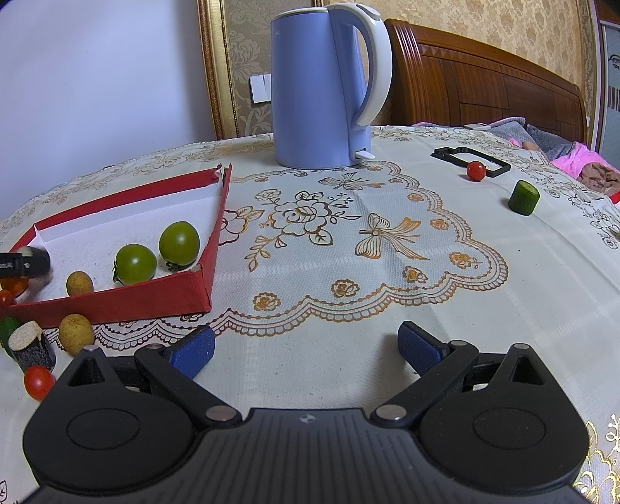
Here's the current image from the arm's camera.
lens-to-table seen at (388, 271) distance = 19.9 cm
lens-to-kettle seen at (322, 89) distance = 31.8 cm
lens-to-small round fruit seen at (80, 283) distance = 18.1 cm
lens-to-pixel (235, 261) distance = 22.3 cm
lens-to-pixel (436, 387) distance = 6.4 cm
